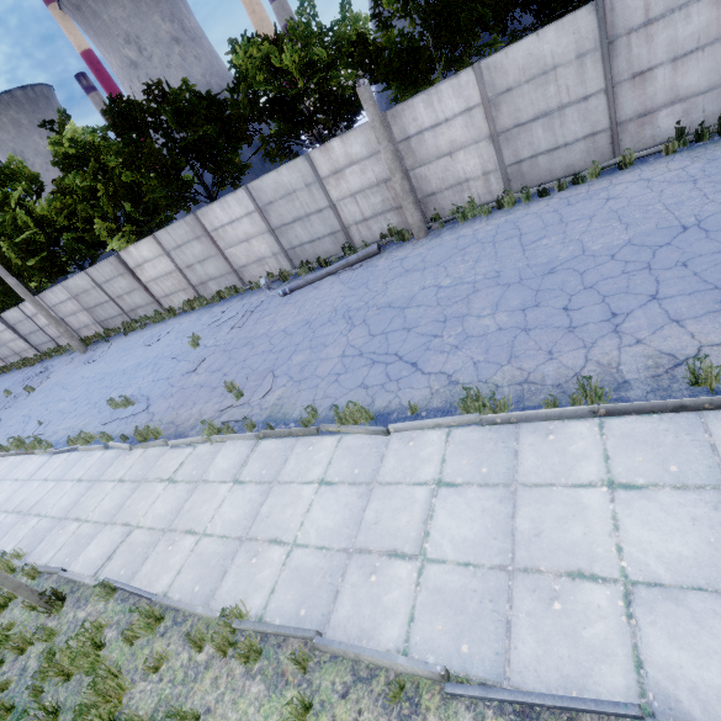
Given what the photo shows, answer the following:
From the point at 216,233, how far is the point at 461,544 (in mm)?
16269

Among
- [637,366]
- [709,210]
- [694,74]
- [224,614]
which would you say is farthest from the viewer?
[694,74]

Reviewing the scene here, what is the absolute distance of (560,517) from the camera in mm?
4264

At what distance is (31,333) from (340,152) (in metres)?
27.1

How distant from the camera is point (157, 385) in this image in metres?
13.5

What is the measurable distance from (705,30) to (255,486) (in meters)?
13.9

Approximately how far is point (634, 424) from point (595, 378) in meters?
0.92

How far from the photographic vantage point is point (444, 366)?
7198mm

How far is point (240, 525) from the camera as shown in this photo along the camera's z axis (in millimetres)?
6434

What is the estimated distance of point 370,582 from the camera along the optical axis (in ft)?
15.4

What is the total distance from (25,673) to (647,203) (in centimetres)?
1401

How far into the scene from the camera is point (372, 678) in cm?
393

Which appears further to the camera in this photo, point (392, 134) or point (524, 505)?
point (392, 134)

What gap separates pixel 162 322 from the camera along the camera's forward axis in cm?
2074

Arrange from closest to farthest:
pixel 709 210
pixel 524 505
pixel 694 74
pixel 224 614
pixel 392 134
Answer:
pixel 524 505
pixel 224 614
pixel 709 210
pixel 694 74
pixel 392 134

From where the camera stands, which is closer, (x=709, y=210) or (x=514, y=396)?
(x=514, y=396)

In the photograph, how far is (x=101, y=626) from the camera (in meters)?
6.03

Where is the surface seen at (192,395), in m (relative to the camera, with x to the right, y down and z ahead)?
(-4.80, 0.97, 11.46)

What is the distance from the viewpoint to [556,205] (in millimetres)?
10305

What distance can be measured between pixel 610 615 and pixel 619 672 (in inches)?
16.1

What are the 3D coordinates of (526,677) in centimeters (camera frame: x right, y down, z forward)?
(143, 272, 340)

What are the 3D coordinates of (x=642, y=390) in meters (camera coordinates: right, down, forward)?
(3.62, 0.37, 4.97)

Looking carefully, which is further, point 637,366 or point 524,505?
point 637,366
